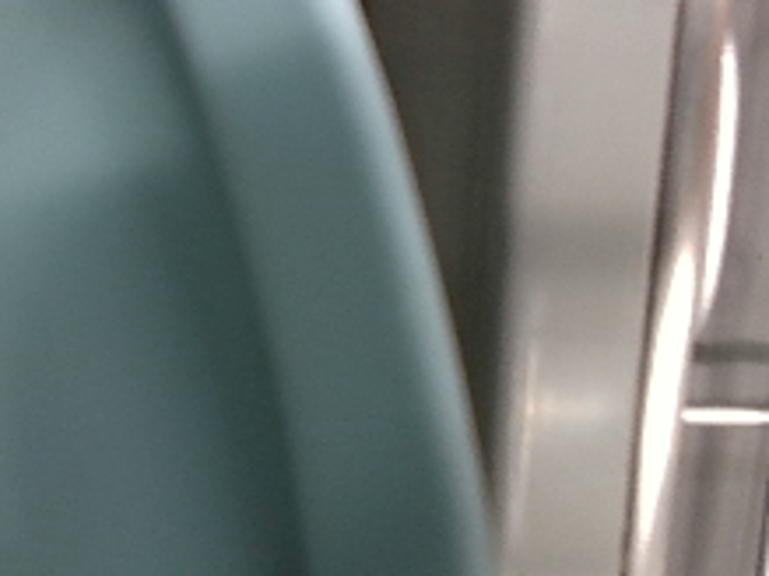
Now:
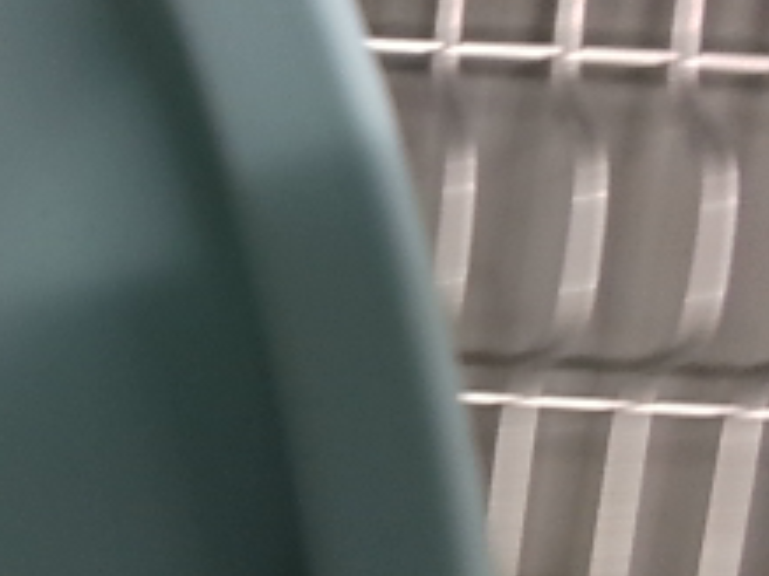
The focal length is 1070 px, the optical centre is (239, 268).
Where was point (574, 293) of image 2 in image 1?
out of view
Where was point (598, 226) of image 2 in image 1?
out of view
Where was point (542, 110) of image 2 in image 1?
out of view
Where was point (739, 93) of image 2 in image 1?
out of view
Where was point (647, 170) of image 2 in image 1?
out of view
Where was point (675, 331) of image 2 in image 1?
out of view
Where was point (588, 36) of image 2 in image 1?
out of view
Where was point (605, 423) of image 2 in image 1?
out of view
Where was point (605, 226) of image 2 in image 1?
out of view
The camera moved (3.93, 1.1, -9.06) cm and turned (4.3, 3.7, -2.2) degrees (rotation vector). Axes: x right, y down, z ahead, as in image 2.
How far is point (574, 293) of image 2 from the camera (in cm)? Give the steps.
Same point in image 1: out of view, so can't triangulate
Estimated depth ≈ 30.5 cm
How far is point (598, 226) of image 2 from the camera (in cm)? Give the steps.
Same point in image 1: out of view, so can't triangulate
Estimated depth ≈ 30.2 cm
